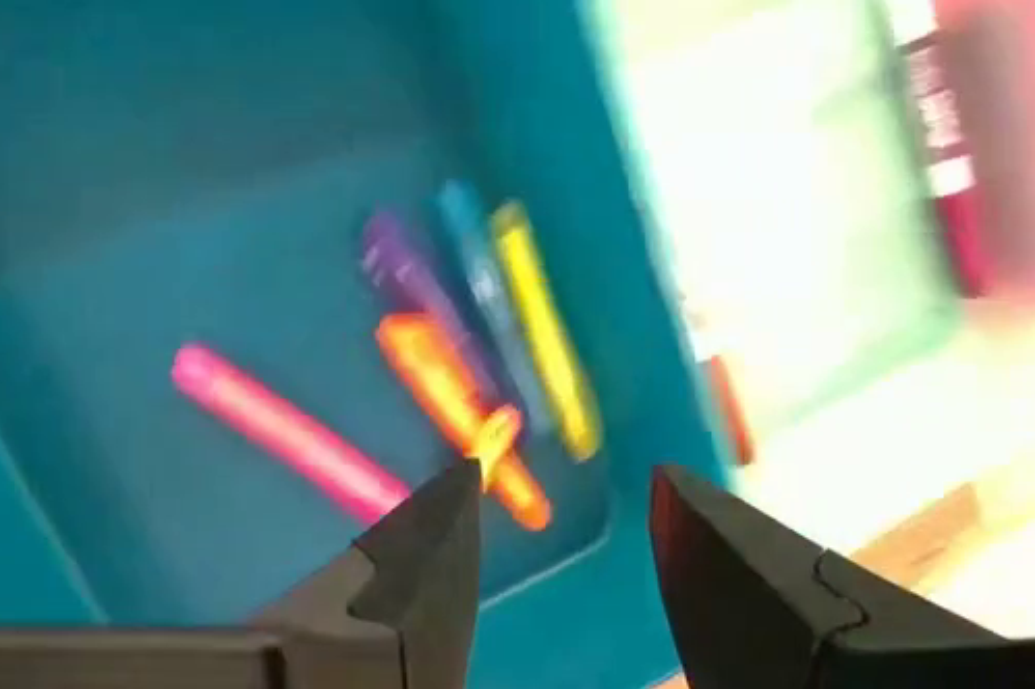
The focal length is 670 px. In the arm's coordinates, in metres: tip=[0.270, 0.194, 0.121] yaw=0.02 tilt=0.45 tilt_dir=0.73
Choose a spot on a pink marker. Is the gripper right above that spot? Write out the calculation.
Pink marker: pixel (368, 490)
Where the gripper would land: (425, 416)
Offset right in the image: about -0.020 m
Offset up in the image: about -0.022 m
Image right, in the arm's axes = (cos(yaw), sin(yaw)) = (cos(0.02), sin(0.02)) = (1.000, 0.020)
Image up, in the arm's axes = (-sin(yaw), cos(yaw)) = (-0.020, 1.000)
Move = offset right * image right + offset up * image up = -0.020 * (1.000, 0.020) + (-0.022) * (-0.020, 1.000) = (-0.020, -0.022) m
Target = tip + move = (0.270, 0.194) + (-0.020, -0.022) = (0.250, 0.172) m
Length of the move = sqrt((-0.020)^2 + (-0.022)^2) = 0.030 m
Lined up (within 0.02 m)? 0.030 >= 0.02, so no
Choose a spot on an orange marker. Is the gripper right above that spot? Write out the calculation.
Orange marker: pixel (417, 349)
Where the gripper would land: (425, 416)
Offset right in the image: about -0.006 m
Offset up in the image: about 0.022 m
Image right, in the arm's axes = (cos(yaw), sin(yaw)) = (cos(0.02), sin(0.02)) = (1.000, 0.020)
Image up, in the arm's axes = (-sin(yaw), cos(yaw)) = (-0.020, 1.000)
Move = offset right * image right + offset up * image up = -0.006 * (1.000, 0.020) + 0.022 * (-0.020, 1.000) = (-0.006, 0.022) m
Target = tip + move = (0.270, 0.194) + (-0.006, 0.022) = (0.264, 0.216) m
Length of the move = sqrt((-0.006)^2 + 0.022^2) = 0.023 m
Lined up (within 0.02 m)? 0.023 >= 0.02, so no
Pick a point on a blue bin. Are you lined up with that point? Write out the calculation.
Blue bin: pixel (127, 158)
Where the gripper would land: (425, 416)
Offset right in the image: about -0.085 m
Offset up in the image: about 0.076 m
Image right, in the arm's axes = (cos(yaw), sin(yaw)) = (cos(0.02), sin(0.02)) = (1.000, 0.020)
Image up, in the arm's axes = (-sin(yaw), cos(yaw)) = (-0.020, 1.000)
Move = offset right * image right + offset up * image up = -0.085 * (1.000, 0.020) + 0.076 * (-0.020, 1.000) = (-0.087, 0.074) m
Target = tip + move = (0.270, 0.194) + (-0.087, 0.074) = (0.183, 0.268) m
Length of the move = sqrt((-0.087)^2 + 0.074^2) = 0.114 m
Lined up (within 0.02 m)? 0.114 >= 0.02, so no
